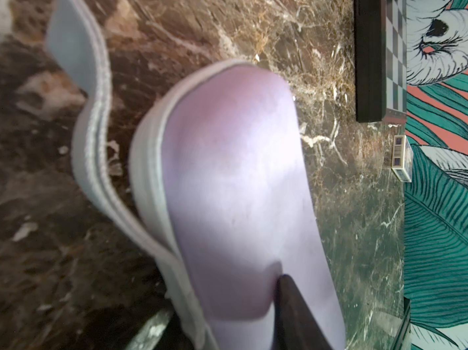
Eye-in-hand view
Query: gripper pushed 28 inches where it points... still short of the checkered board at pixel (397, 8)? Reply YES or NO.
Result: NO
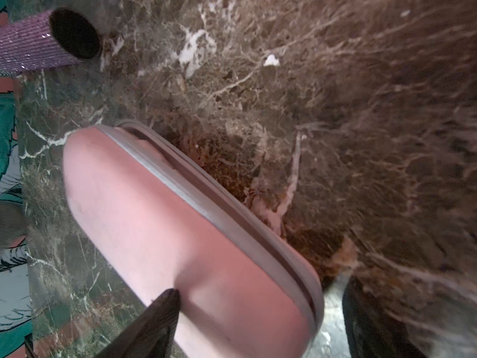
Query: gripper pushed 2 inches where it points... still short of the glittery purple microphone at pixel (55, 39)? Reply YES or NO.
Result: YES
